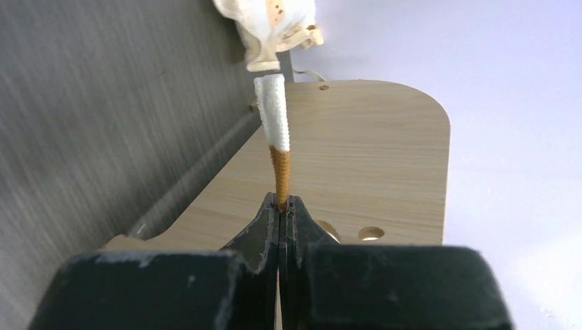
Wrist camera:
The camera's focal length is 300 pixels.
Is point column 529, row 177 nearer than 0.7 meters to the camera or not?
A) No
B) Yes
B
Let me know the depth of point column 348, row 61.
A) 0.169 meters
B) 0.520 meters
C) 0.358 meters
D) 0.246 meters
B
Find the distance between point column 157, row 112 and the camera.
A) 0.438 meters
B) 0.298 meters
B
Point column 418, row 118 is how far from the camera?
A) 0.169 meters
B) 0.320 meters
B
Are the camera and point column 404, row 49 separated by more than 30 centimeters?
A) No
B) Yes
B
